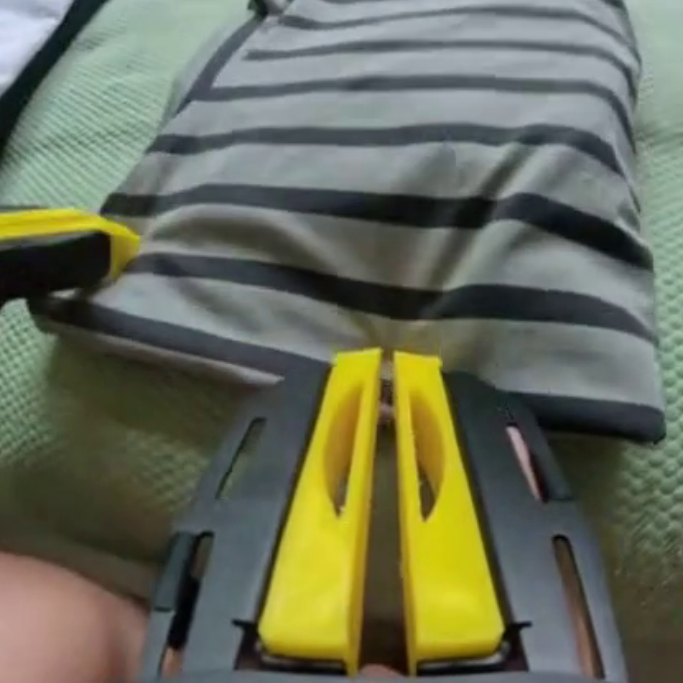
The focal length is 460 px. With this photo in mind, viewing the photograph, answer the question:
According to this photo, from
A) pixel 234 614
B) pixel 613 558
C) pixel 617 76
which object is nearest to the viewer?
pixel 234 614

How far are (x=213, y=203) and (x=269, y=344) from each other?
0.069 metres

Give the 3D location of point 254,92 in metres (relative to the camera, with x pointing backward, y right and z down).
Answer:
(-0.220, -0.047, -0.128)

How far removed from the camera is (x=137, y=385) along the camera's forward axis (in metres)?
0.192

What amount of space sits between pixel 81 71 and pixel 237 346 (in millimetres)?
336

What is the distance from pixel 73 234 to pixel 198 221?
52 mm

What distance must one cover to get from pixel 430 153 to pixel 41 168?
27.9 cm

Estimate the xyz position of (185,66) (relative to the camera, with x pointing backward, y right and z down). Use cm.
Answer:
(-28.5, -11.2, -19.1)

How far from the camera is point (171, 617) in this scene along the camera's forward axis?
0.202 feet

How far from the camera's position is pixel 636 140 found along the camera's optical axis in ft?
0.645

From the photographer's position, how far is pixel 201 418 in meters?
0.180

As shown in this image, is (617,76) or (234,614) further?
(617,76)

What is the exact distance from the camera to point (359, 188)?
0.176 m

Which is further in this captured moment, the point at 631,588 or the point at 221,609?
the point at 631,588

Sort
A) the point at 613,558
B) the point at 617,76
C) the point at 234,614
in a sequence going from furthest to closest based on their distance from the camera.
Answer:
1. the point at 617,76
2. the point at 613,558
3. the point at 234,614

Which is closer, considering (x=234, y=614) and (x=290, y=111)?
(x=234, y=614)

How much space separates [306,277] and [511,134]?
0.100 m

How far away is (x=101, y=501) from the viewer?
0.189 meters

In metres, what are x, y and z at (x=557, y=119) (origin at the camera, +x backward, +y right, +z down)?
(-0.164, 0.086, -0.093)

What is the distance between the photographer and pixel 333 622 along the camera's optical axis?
2.34 inches

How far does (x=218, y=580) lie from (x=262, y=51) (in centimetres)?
27.0

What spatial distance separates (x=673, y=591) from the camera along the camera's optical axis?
5.29 inches

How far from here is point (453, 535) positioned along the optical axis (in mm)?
71
